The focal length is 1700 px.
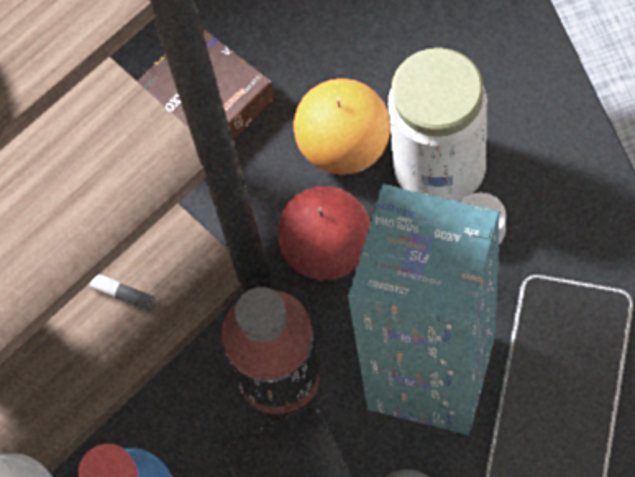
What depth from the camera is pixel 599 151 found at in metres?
1.17

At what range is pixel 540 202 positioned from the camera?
1.16 m

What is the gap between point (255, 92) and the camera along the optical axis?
117.9cm

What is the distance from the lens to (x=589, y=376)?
1098mm

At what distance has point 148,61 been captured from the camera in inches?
48.30

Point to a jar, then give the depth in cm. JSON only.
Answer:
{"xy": [438, 125], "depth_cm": 105.6}

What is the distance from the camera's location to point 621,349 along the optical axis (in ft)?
3.62

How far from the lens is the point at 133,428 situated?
3.666ft

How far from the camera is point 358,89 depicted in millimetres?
1142
